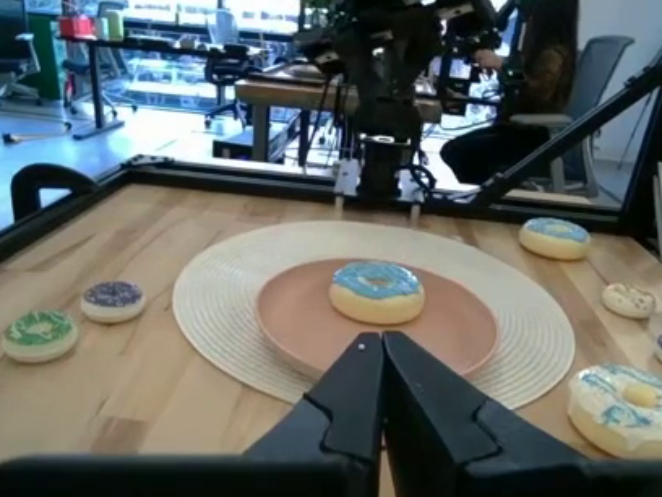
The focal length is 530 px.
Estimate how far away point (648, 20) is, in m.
3.711
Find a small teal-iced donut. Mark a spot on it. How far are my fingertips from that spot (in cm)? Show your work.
Where the fingertips would meet: pixel (385, 358), depth ≈ 11.0 cm
Small teal-iced donut: pixel (377, 296), depth ≈ 43.4 cm
Ahead = object depth − fingertip depth = 43.4 − 11.0 = 32.4 cm
Right of the fingertips ≈ 2.4 cm
Down from the fingertips ≈ 0.5 cm
Total distance = √(ahead² + right² + down²) = √(32.4² + 2.4² + 0.5²) = 32.5 cm
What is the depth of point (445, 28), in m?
0.502
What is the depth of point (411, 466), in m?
0.080
